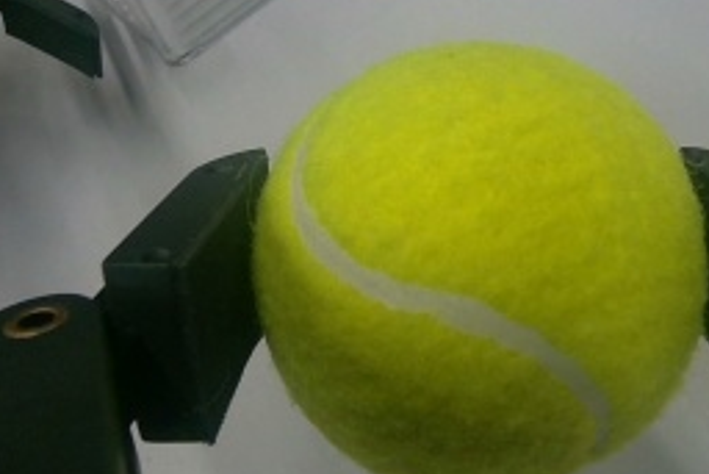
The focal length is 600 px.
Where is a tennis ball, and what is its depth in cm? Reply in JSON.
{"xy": [480, 253], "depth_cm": 7.0}
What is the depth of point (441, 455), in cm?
7.4
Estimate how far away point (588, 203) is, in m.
0.073
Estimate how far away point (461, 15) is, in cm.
23.0
